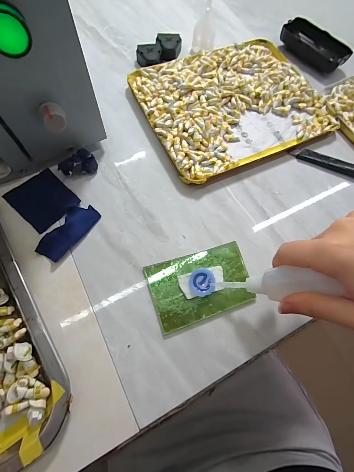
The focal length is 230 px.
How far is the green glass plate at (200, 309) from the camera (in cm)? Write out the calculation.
Endpoints: (152, 304), (247, 271)
Real size ≈ 10.5 cm
Size in pixels = √((247 - 152)² + (304 - 271)²) = 101 px
Depth = focal length · real size / size in pixels = 230 · 10.5 / 101 = 23.9 cm
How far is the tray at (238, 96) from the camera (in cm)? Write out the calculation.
Endpoints: (154, 133), (301, 74)
Real size ≈ 21.9 cm
Size in pixels = √((301 - 154)² + (133 - 74)²) = 158 px
Depth = focal length · real size / size in pixels = 230 · 21.9 / 158 = 31.9 cm
